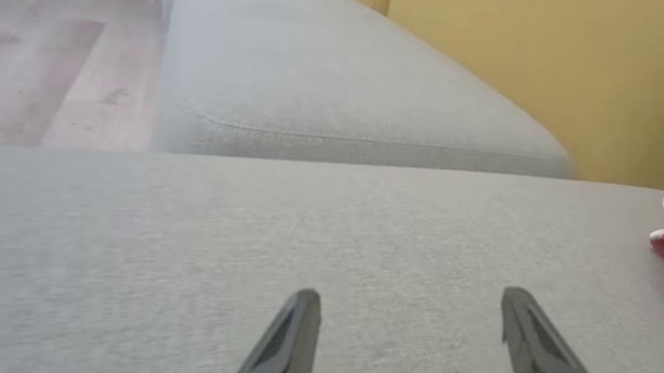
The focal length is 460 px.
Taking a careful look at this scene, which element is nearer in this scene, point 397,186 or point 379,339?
point 379,339

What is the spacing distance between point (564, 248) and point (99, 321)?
25.8cm

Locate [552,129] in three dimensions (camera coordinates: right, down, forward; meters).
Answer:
(0.383, -0.103, 0.777)

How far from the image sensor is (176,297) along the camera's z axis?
0.632 feet

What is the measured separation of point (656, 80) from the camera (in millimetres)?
606

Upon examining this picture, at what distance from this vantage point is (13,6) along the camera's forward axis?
2.090 metres

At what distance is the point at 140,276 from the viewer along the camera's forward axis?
0.202 metres

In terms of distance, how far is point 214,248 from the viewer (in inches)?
8.92

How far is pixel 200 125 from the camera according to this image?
523mm

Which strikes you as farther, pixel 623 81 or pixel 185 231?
pixel 623 81

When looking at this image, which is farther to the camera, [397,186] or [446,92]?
[446,92]

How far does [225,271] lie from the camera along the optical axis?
0.211 m

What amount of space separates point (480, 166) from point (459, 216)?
0.320 meters

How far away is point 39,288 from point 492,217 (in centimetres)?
25.2

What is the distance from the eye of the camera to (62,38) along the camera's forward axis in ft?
5.993

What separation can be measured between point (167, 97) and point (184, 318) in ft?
1.585

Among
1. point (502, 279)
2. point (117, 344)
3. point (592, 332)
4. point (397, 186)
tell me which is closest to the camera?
point (117, 344)

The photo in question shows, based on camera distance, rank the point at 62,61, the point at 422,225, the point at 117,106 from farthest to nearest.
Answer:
the point at 62,61, the point at 117,106, the point at 422,225

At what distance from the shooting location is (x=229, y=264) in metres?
0.217

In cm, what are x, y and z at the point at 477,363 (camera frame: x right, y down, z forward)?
(6.0, 7.3, 17.8)

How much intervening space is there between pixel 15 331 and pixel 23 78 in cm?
149.4

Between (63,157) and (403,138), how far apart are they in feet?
1.166

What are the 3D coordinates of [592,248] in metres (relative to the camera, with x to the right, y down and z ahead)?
(0.176, 0.040, 0.286)
